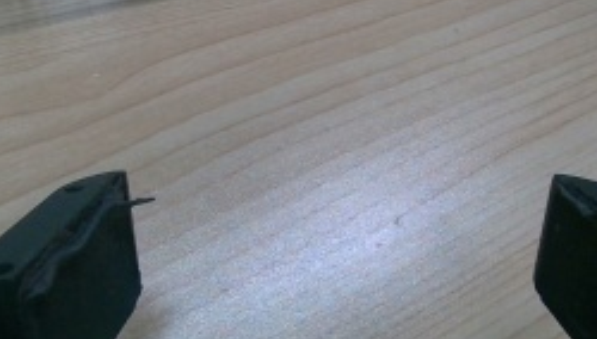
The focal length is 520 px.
Which has the larger distance to the camera, the surface at (538,34) or the surface at (216,60)? Reply in plain English. Out of the surface at (538,34) and the surface at (216,60), the one further from the camera is the surface at (538,34).
The surface at (201,20) closer than the surface at (239,278)? (yes/no) No.
Has the surface at (125,39) got more than 100 mm of space between it and the camera? (yes/no) Yes.
How far off is the surface at (144,32) from whoever took this picture? Reply in plain English. The distance between the lens and the surface at (144,32) is 161 mm.
